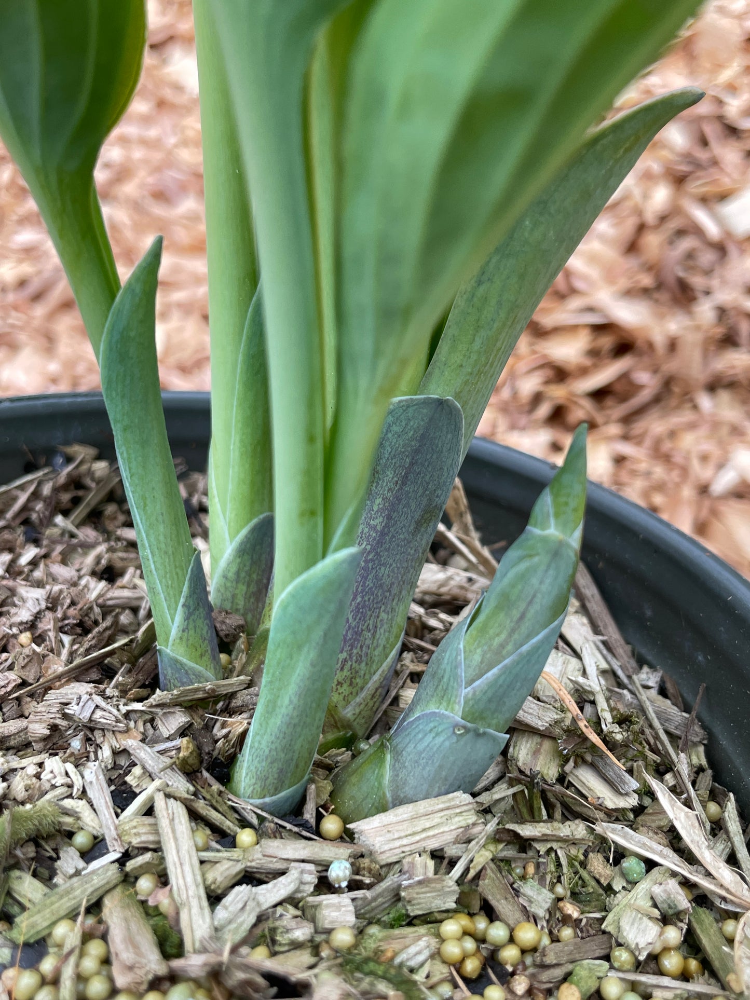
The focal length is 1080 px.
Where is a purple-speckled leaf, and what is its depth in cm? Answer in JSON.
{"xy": [393, 546], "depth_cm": 18.7}
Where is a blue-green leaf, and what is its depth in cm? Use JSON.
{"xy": [154, 471], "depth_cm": 18.7}
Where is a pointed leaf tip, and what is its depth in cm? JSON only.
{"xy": [565, 493], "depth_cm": 16.7}
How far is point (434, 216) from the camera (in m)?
0.124
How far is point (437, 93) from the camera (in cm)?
11.6
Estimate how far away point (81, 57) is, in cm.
15.8
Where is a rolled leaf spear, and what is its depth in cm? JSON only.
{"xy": [478, 665], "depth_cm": 17.3}
